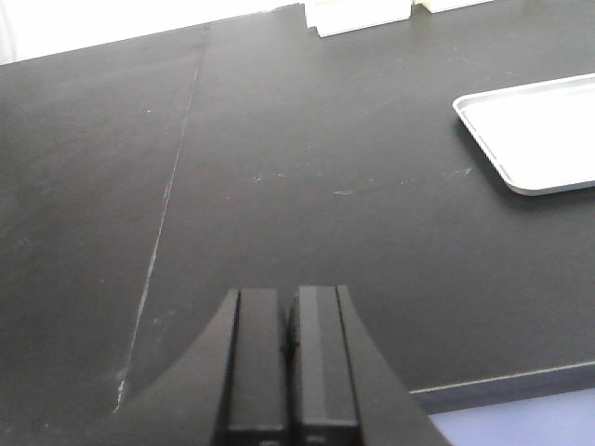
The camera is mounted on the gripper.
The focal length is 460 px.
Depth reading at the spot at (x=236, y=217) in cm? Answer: 36.0 cm
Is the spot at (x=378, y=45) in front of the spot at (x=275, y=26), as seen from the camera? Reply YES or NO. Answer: YES
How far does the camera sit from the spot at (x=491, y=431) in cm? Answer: 22.1 cm
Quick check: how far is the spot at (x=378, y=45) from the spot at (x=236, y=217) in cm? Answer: 35.6 cm
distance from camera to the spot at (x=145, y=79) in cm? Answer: 65.0 cm
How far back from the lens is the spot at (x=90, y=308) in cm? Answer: 31.0 cm
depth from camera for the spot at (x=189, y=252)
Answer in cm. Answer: 33.7 cm
